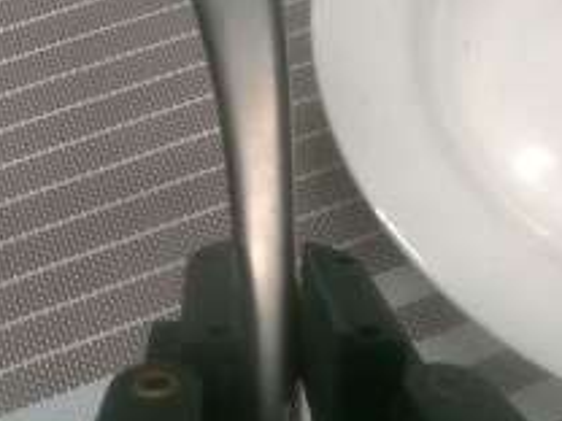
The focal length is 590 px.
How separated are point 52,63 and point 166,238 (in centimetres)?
7.5

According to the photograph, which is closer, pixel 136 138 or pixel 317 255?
pixel 317 255

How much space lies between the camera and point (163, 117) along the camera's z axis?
193 millimetres

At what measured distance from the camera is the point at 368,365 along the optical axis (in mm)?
76

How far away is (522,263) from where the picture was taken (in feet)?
0.51

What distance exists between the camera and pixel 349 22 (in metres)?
0.17

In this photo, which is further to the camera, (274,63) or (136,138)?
(136,138)

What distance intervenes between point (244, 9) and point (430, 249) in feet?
0.25

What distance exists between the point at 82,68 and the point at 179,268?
7.8cm

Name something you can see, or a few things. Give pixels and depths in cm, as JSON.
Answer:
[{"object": "slim metal utensil", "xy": [244, 136], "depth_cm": 9.9}]

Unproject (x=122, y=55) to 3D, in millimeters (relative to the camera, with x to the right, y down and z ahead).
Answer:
(-54, -53, 200)

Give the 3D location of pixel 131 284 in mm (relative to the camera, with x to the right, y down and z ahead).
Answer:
(-45, 22, 173)

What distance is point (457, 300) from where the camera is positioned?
0.470 feet

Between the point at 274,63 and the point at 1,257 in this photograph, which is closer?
the point at 274,63

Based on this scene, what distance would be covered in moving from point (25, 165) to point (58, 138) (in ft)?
0.04

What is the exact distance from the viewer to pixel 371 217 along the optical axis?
18.6cm

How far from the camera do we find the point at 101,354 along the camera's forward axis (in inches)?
6.47

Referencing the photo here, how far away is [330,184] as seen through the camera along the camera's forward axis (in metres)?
0.19
